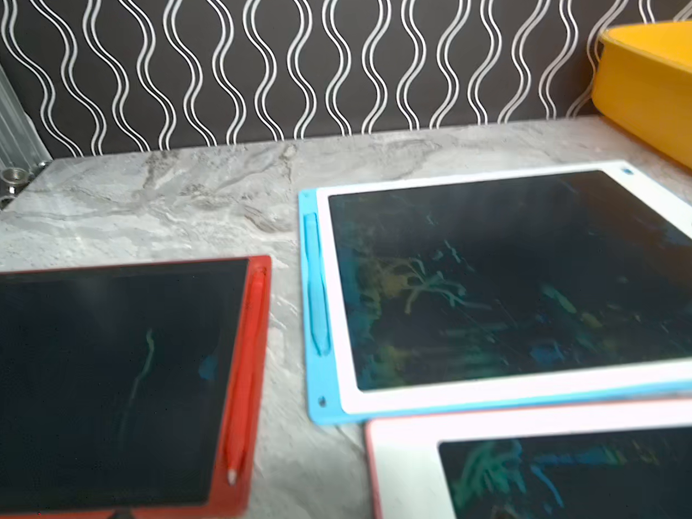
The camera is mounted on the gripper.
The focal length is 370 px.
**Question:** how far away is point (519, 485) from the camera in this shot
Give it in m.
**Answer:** Looks like 0.154 metres.

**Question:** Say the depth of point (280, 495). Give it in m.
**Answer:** Close to 0.155 metres.

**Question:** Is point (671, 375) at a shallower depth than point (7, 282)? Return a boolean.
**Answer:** True

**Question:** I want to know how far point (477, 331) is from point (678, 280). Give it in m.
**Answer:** Close to 0.121 metres.

